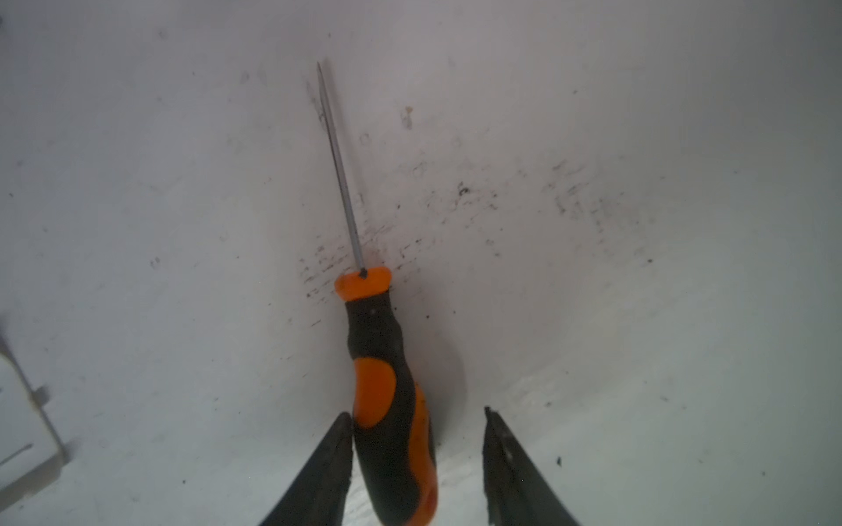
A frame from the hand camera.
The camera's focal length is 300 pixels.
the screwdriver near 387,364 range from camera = 9 centimeters
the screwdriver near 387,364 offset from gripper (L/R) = Left: 1 centimeter
